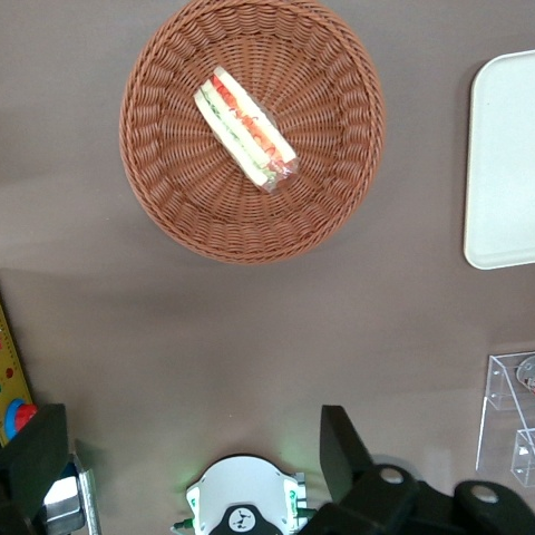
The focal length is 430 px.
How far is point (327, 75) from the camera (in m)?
0.491
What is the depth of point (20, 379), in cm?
62.1
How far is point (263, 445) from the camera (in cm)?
70.1
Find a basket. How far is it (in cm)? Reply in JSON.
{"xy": [172, 190], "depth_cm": 53.4}
